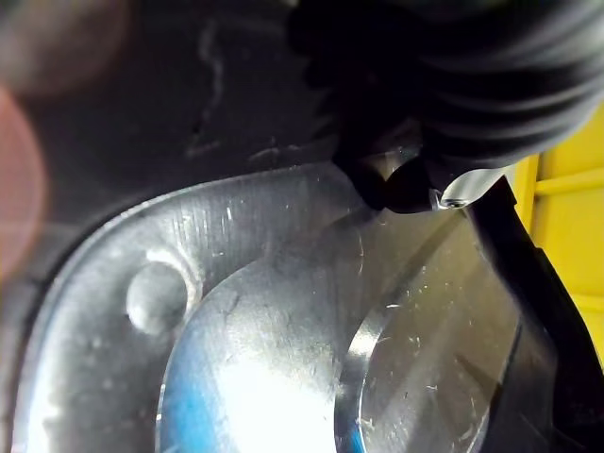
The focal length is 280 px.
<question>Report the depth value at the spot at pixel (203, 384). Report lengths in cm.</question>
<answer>Roughly 7.2 centimeters from the viewpoint.</answer>
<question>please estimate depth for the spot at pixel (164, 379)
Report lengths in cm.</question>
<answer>It's 6.8 centimeters away.</answer>
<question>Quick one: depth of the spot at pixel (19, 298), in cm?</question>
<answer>The camera is 9.3 centimeters from the spot at pixel (19, 298).</answer>
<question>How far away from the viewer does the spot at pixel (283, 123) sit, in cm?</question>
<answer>Roughly 9.0 centimeters.</answer>
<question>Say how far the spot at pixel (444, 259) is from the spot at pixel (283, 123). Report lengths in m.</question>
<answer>Close to 0.113 meters.</answer>
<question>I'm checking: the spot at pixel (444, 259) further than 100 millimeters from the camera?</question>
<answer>yes</answer>
